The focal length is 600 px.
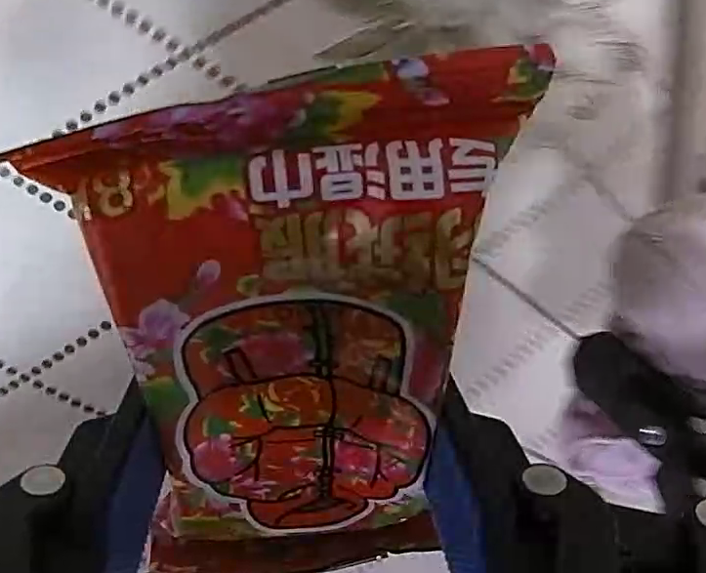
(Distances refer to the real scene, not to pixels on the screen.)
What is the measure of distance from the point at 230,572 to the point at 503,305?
0.160 meters

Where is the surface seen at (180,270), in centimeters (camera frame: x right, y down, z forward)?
(-2.4, -0.2, 8.2)

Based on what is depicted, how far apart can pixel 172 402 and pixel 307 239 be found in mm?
35

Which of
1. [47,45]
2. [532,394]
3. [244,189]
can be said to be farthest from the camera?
[532,394]

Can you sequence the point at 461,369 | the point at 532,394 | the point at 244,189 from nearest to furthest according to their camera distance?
the point at 244,189, the point at 461,369, the point at 532,394

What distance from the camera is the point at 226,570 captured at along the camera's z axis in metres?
0.111

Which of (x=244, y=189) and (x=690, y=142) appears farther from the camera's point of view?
(x=690, y=142)

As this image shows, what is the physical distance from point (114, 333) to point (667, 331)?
163mm

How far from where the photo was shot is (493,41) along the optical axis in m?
0.196

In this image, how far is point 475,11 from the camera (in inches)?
7.45

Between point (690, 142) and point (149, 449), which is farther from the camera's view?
point (690, 142)

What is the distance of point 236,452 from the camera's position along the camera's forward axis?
9.8 cm

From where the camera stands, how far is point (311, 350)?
91 mm

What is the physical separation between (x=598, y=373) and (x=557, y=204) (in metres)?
0.092

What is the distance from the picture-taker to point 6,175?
14.9 cm

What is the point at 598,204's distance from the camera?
242 millimetres

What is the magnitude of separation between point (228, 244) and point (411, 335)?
31 millimetres

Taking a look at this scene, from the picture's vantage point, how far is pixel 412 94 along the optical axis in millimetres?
74

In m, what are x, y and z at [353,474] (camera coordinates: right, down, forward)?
(0.001, 0.034, 0.104)

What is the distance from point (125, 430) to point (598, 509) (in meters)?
0.072

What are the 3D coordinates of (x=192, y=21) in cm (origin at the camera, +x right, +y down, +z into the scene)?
(-4.5, -7.5, 15.5)

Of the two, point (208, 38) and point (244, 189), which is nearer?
point (244, 189)

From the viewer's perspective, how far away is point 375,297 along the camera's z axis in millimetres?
88
